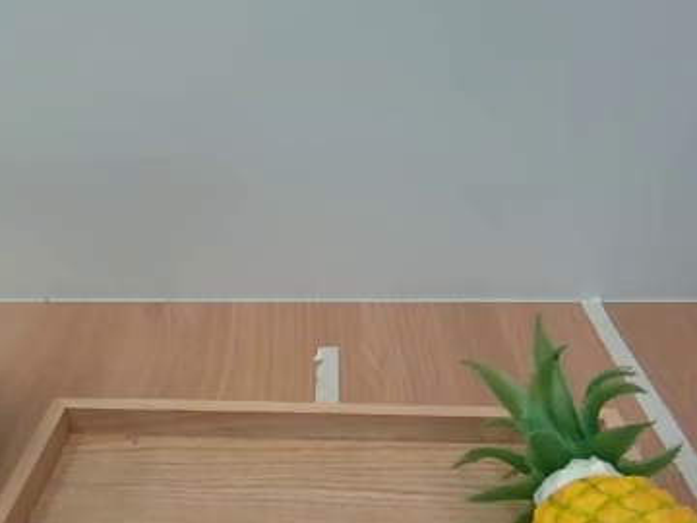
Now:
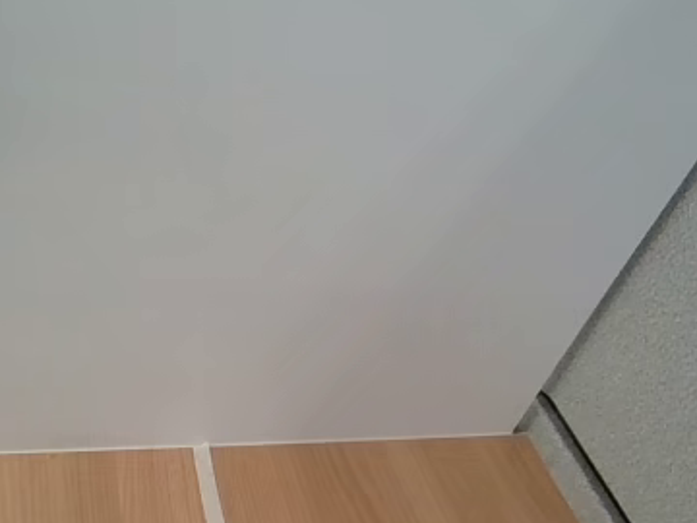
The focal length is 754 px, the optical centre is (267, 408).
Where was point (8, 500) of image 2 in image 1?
[385, 332]
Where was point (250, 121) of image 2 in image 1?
out of view
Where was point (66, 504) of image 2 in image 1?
[446, 336]
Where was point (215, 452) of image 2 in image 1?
[609, 306]
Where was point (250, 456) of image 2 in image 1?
[652, 309]
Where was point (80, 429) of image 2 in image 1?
[458, 270]
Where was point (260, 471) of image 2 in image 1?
[667, 321]
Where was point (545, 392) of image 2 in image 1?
out of view
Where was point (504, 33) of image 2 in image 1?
out of view
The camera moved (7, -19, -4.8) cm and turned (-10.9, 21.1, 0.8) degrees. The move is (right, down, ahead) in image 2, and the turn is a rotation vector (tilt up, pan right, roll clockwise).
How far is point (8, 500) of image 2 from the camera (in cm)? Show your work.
Match in image 1: (385, 332)
Lens distortion: small
Without the rotation = (385, 332) rotated by (10.9, -21.1, -0.8) degrees = (100, 179)
Shift in y = 179 - 500 = -321 px
Pixels from centre = 179 - 408 = -229 px
Depth = (focal length * move down - pixels from centre * move ahead) / shift = (754 * (-19) - (-229) * (-4.8)) / (-321) = (-14326 - 1099.2) / (-321) = -15425.2 / (-321) = 48.1 cm
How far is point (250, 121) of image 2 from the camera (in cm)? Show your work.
Match in image 1: out of view, so can't triangulate
Depth by eye: about 35.6 cm
